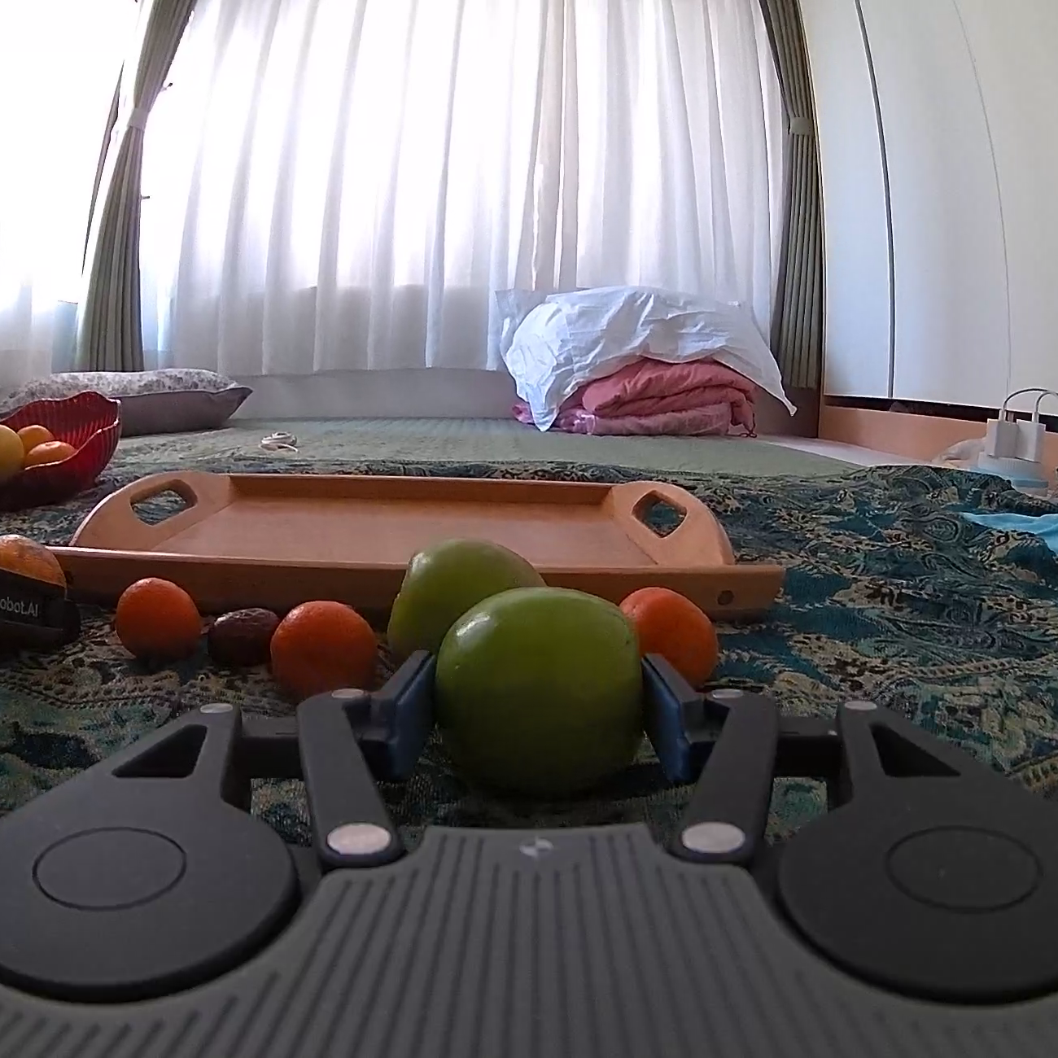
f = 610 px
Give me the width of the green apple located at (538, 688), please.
4.1 cm
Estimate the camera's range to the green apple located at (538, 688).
11.1 cm
